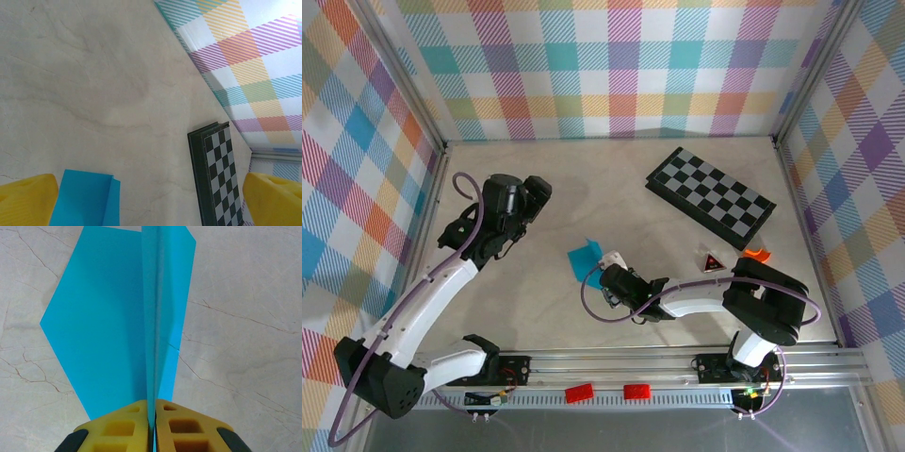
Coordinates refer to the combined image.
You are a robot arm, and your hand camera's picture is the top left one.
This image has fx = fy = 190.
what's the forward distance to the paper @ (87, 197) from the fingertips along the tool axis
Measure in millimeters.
Something like 152 millimeters.
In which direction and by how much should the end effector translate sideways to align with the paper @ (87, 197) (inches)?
4.1 inches to the left or so.
